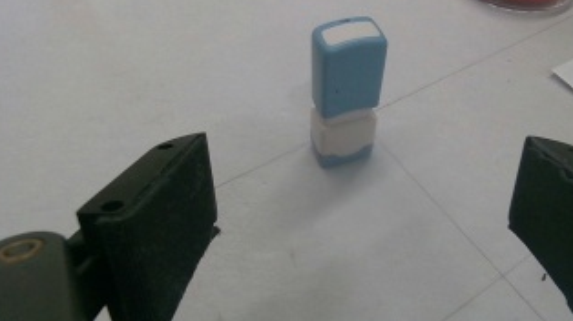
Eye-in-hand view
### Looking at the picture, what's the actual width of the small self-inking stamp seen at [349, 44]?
2 cm

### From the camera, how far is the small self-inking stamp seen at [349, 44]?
12 cm

